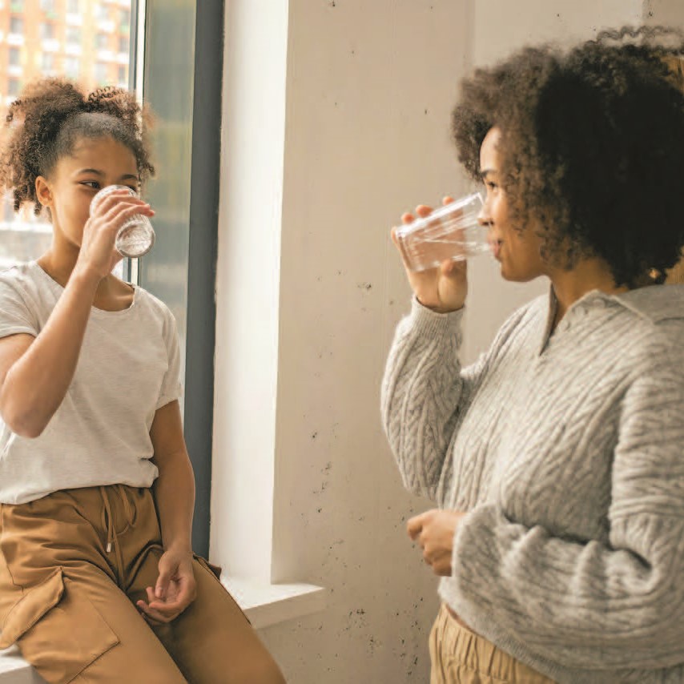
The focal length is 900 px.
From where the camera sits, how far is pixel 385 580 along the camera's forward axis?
2.06 metres

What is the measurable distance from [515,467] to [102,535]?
25.5 inches

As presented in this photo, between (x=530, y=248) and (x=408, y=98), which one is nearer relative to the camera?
(x=530, y=248)

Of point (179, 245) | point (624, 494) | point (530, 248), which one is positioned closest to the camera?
point (624, 494)

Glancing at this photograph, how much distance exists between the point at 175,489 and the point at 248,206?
26.0 inches

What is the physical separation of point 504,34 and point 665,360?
4.87ft

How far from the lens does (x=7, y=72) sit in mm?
1714

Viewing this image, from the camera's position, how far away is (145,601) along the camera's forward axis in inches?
52.9

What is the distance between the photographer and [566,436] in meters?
1.02

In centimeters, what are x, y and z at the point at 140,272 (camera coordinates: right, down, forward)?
(-43, -15, 192)

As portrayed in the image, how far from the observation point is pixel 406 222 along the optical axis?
4.11 ft

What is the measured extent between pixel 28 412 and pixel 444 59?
135cm

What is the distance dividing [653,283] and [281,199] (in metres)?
0.86

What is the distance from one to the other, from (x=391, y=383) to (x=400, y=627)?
1.03 m

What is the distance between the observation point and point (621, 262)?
3.60ft

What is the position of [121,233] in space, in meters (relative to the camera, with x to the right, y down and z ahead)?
(-0.32, -0.16, 1.29)

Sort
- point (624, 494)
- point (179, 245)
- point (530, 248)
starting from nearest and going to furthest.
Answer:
point (624, 494) → point (530, 248) → point (179, 245)

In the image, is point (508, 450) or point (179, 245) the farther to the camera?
point (179, 245)

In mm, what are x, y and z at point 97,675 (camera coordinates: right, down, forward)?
(-319, 435, 1173)

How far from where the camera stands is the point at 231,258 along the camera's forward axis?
1.90m

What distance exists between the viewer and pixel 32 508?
1.30 metres

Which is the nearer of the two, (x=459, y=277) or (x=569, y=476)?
(x=569, y=476)

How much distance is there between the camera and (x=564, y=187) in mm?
1066
